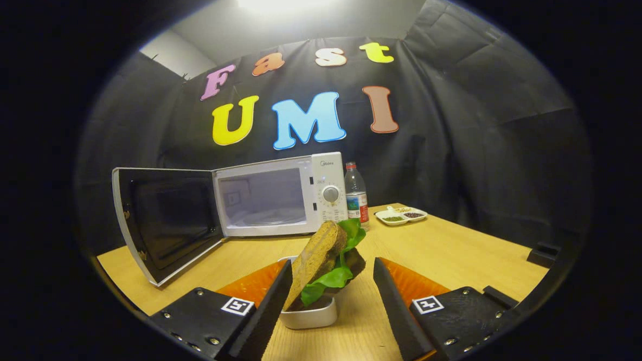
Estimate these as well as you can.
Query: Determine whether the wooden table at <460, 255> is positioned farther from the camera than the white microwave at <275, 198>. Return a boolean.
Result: false
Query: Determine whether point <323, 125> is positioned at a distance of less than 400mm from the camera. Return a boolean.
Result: false
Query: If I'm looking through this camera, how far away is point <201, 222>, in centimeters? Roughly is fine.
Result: 40cm.
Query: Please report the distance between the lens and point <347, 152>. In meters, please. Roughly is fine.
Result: About 0.77m.
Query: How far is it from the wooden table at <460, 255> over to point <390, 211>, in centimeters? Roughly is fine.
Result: 35cm
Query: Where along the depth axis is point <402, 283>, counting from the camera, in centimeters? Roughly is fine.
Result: It's about 9cm away.
